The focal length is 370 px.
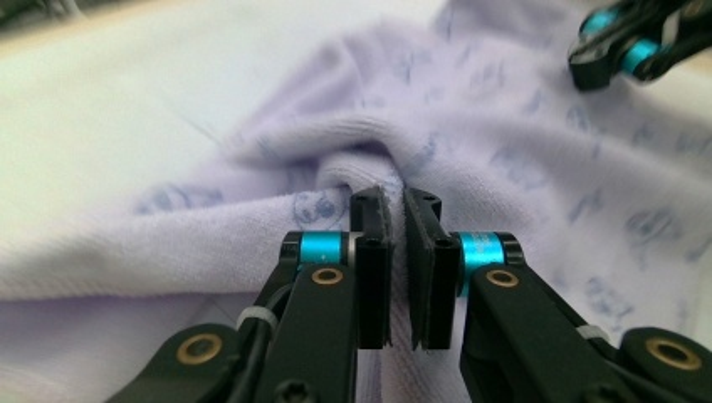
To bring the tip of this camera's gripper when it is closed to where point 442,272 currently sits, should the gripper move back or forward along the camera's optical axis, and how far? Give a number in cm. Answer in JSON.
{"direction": "back", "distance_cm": 3.7}

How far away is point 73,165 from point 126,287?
11.8 centimetres

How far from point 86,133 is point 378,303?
22.3cm

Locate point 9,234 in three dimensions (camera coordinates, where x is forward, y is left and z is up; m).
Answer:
(0.168, 0.161, -0.015)

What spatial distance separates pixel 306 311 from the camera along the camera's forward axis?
0.06 meters

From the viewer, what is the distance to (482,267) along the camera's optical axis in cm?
7.3

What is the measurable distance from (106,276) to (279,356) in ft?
0.33

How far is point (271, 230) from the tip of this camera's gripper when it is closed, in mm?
42

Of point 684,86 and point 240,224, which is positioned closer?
point 240,224

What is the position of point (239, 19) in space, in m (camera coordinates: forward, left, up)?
(0.324, 0.105, 0.163)

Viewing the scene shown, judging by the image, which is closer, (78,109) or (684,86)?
(78,109)

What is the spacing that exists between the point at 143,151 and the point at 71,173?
36mm

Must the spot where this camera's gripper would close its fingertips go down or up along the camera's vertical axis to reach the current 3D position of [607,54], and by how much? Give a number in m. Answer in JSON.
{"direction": "up", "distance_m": 0.078}

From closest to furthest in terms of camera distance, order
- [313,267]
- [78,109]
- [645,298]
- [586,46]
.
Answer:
1. [313,267]
2. [645,298]
3. [586,46]
4. [78,109]

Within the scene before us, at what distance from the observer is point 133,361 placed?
0.389 ft

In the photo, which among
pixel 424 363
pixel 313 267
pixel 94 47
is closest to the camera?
pixel 313 267

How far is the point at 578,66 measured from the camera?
18.4cm

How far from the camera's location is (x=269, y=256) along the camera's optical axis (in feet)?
0.41

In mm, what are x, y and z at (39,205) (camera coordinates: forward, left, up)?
(179, 157, -2)

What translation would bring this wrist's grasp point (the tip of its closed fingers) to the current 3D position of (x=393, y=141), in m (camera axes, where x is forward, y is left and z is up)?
(0.028, -0.005, 0.031)

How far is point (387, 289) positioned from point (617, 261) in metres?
0.15

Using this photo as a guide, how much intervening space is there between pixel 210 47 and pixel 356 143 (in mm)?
206

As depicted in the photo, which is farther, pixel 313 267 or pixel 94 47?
pixel 94 47

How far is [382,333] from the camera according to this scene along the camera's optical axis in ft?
0.27

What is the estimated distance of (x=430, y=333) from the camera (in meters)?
0.08

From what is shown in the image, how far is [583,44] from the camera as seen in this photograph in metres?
0.19

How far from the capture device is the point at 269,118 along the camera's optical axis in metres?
0.23
